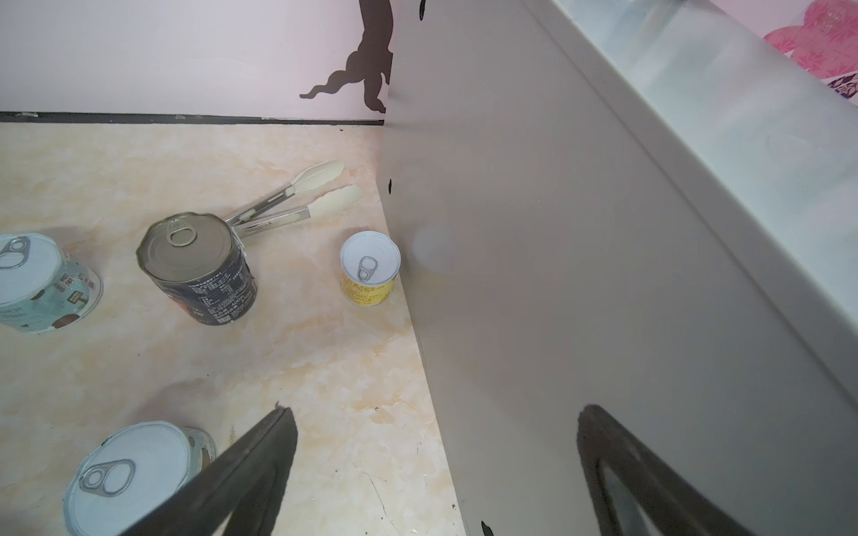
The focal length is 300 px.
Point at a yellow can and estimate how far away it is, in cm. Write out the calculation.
Location: (371, 259)
Edge pixels: (342, 268), (399, 268)
Apparent span = 399 - 342 = 57 px
True span ≈ 6.8 cm
Distance from the camera = focal length · true span / apparent span = 300 · 6.8 / 57 = 35.8 cm
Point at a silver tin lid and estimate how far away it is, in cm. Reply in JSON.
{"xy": [186, 246], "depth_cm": 28.0}
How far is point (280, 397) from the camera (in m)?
0.327
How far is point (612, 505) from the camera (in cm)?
7.9
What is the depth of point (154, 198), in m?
0.404
